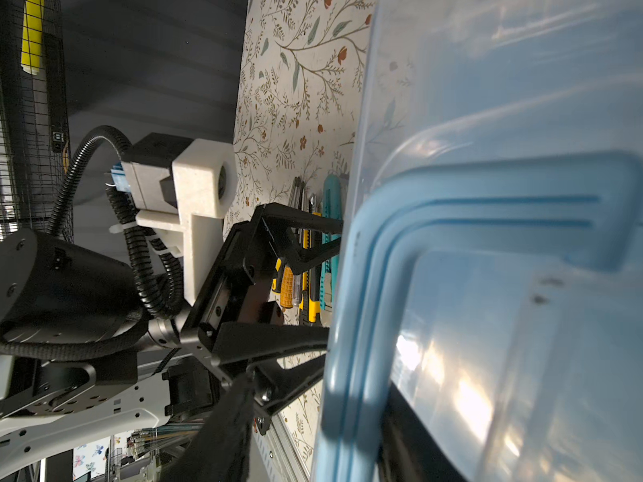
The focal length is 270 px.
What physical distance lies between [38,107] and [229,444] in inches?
18.77

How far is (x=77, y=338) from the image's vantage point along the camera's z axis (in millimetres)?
158

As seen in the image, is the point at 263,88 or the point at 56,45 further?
the point at 263,88

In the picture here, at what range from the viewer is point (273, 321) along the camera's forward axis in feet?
0.659

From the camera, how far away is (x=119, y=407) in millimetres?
365

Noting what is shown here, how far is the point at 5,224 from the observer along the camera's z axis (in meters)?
0.446

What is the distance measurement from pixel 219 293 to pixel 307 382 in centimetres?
7.4

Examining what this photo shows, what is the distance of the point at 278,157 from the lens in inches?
16.34

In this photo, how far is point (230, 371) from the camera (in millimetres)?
137

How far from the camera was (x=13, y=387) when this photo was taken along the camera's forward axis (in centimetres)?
19.9

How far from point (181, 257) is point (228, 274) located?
0.032 m

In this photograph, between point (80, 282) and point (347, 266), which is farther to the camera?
point (80, 282)

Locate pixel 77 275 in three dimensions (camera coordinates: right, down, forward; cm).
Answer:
(-14.2, 1.9, 15.3)

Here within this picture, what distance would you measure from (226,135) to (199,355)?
56.6 centimetres

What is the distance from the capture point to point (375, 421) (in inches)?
2.83

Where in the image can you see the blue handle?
[463,204]

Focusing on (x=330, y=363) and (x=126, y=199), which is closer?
(x=330, y=363)

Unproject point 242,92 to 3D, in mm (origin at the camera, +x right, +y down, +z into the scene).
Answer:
(-157, -277, 527)
